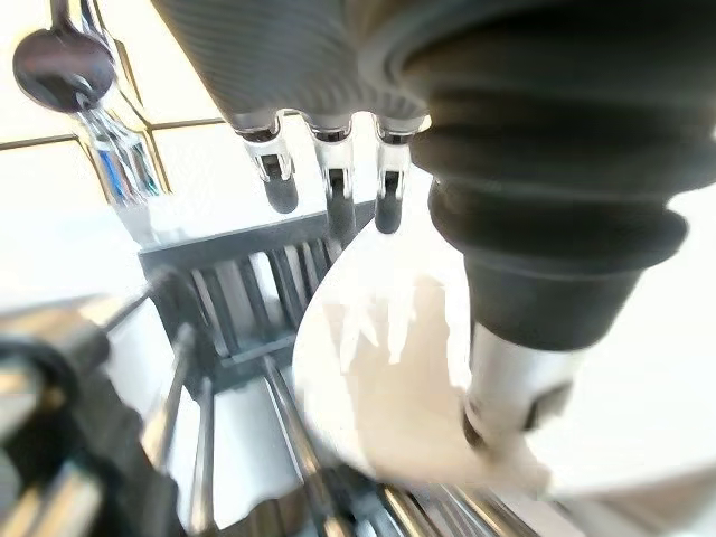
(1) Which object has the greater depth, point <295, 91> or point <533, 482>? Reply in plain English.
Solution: Point <533, 482> is deeper.
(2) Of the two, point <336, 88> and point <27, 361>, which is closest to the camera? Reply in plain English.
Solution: That's point <336, 88>.
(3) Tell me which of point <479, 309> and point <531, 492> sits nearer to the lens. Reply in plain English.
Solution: Point <479, 309>, it seems.
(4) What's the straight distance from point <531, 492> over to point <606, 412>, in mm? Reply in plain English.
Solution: It comes to 31 mm.
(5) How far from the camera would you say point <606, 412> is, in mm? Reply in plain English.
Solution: About 100 mm from the camera.
